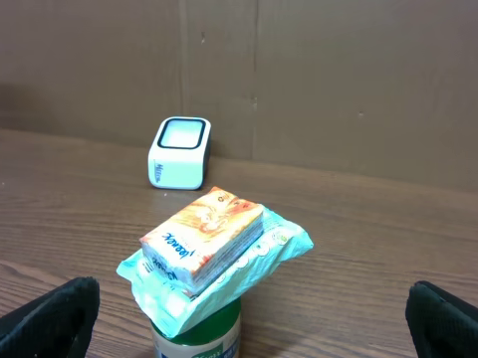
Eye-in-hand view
- Tell me if the packet at (175, 309) is further right than the fingers.
[1] Yes [2] No
- 2
- vertical distance from gripper axis to the packet at (175, 309) (tool frame)?
[1] up: 8 cm [2] down: 8 cm
- 2
- fingertips to the packet at (175, 309), forward component along the gripper's axis only?
[1] 15 cm [2] 7 cm
- 2
